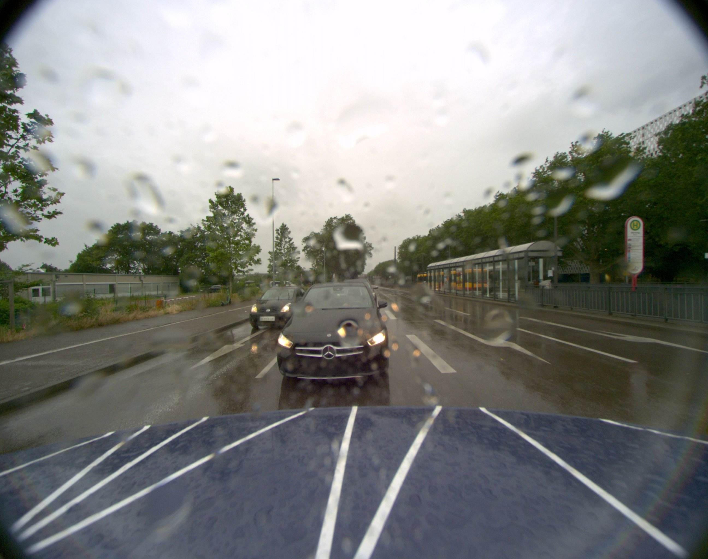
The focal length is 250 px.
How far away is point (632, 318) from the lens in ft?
24.4

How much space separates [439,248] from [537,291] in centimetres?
5823

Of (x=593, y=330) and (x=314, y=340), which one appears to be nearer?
(x=314, y=340)

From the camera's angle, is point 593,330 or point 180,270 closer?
point 593,330

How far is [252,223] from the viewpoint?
1939cm

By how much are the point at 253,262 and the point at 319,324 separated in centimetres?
1824

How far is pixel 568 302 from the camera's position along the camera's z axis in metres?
9.70

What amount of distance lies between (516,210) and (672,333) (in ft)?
104

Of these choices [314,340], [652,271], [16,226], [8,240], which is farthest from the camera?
[652,271]

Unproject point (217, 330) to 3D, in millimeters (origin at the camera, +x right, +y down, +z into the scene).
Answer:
(-4732, 1674, 8560)

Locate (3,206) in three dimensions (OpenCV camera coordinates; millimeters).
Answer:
(-10072, -2182, 7125)

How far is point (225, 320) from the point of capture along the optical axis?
35.0 ft

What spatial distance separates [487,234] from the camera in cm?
5026

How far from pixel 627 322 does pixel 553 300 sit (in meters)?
2.86

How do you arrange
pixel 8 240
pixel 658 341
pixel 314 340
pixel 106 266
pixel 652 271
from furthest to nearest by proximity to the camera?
pixel 106 266, pixel 652 271, pixel 8 240, pixel 658 341, pixel 314 340

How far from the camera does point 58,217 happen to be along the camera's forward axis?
7.94 metres

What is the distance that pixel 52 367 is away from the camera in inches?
192

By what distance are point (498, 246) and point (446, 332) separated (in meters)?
67.6

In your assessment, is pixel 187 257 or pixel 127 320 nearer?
pixel 127 320

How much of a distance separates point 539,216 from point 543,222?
2862mm

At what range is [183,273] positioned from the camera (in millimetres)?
51934

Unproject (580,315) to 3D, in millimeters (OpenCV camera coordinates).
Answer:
(8299, 1211, 9159)

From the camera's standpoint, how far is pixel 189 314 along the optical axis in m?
12.5
